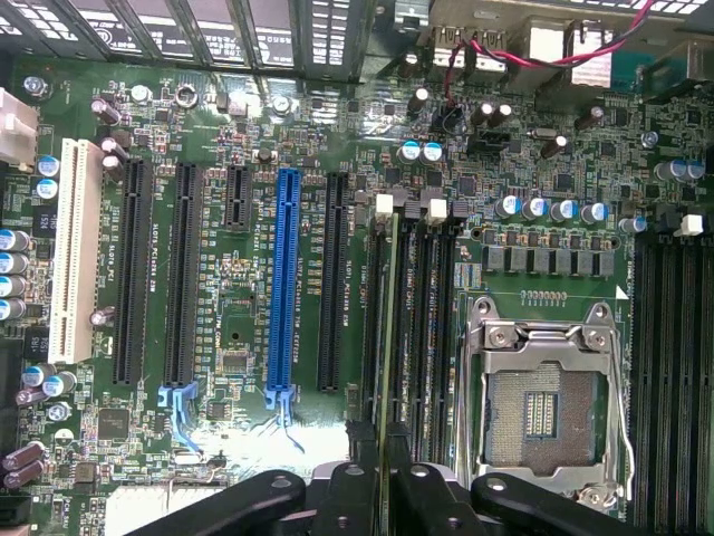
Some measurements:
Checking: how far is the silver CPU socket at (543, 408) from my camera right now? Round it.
The silver CPU socket at (543, 408) sits about 19 cm away.
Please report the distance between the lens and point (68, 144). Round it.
Maybe 17 cm.
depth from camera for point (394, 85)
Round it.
Around 19 cm.
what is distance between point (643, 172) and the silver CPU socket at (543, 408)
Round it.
It's about 12 cm.
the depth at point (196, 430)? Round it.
The depth is 18 cm.
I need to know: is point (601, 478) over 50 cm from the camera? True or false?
false
